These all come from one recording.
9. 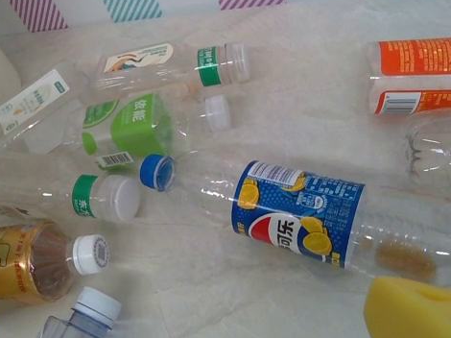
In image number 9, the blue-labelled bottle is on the right.
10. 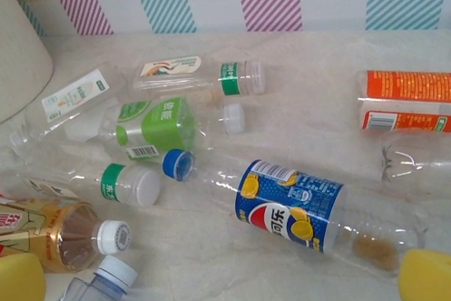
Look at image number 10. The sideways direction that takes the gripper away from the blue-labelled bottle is left.
